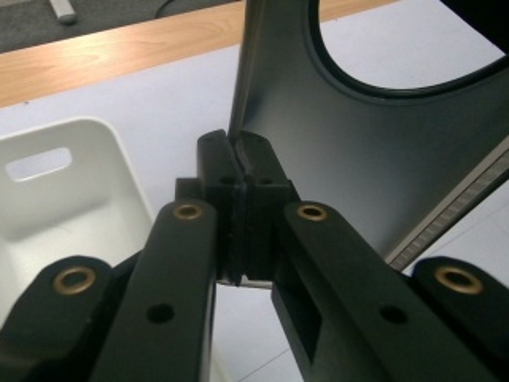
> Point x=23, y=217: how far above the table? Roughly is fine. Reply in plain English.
Its height is 2 cm.
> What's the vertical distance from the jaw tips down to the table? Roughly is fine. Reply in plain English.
The drop is 17 cm.
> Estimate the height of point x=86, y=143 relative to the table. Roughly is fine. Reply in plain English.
Its height is 7 cm.
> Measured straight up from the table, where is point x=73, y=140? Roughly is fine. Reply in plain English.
Its height is 8 cm.
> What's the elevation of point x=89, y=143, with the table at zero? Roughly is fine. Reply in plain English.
Its height is 7 cm.
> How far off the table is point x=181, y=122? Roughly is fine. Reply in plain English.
It's 0 cm up.
